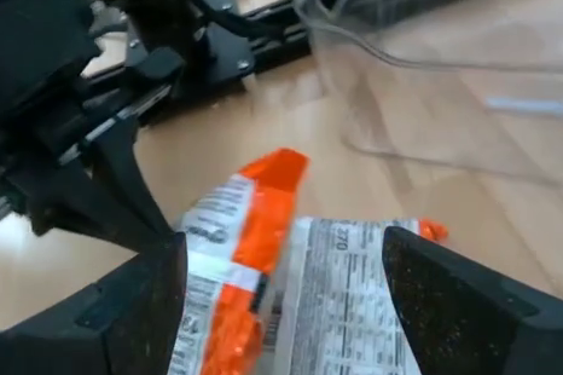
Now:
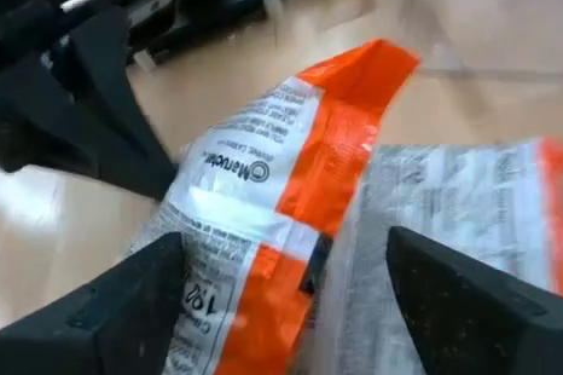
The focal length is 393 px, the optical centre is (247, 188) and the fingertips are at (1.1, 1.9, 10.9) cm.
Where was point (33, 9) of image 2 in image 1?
[73, 124]
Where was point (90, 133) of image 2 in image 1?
[111, 213]
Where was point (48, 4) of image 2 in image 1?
[84, 119]
